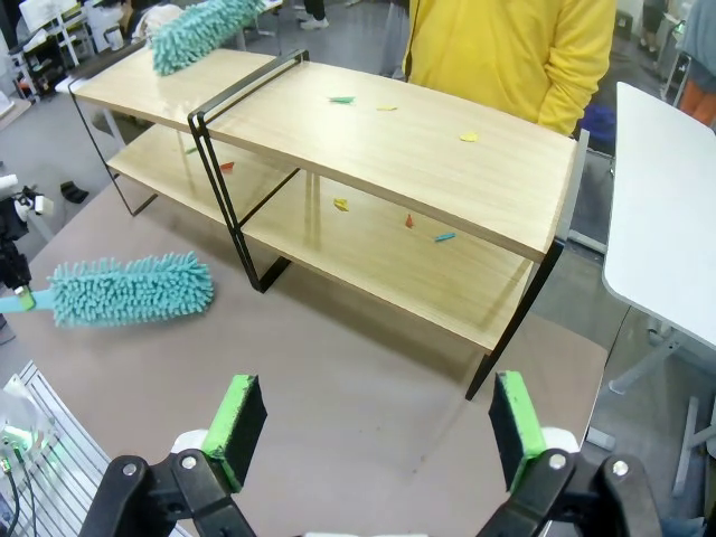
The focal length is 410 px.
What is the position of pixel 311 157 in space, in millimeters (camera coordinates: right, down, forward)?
(-38, -117, 372)

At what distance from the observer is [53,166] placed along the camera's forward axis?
91.01 inches

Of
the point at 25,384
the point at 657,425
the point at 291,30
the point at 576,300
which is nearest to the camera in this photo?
the point at 25,384

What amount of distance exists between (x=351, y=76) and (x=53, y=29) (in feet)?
14.720

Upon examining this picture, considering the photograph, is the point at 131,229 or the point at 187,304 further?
the point at 131,229

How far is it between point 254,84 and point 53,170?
2746 mm

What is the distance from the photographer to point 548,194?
1.108ft

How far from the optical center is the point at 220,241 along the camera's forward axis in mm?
749

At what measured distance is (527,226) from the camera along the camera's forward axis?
31.2 cm

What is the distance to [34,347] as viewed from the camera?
0.625m

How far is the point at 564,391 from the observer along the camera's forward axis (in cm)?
54.7

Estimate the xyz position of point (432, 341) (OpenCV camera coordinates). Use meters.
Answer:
(0.124, 0.094, 0.617)

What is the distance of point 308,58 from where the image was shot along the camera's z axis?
51.4cm

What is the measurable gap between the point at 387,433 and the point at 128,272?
47.0cm

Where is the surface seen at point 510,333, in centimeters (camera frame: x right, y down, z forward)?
(16.9, 5.6, 41.1)

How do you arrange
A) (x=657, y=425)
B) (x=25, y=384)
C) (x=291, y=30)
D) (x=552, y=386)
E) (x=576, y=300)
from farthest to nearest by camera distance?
(x=291, y=30) > (x=576, y=300) > (x=657, y=425) > (x=25, y=384) > (x=552, y=386)

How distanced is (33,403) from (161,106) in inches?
27.60

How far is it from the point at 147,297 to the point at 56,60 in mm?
4347

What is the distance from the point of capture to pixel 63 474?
0.612 metres

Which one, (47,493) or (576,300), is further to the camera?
(576,300)

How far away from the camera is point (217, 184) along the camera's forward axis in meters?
0.479

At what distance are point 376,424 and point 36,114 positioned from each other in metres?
4.741
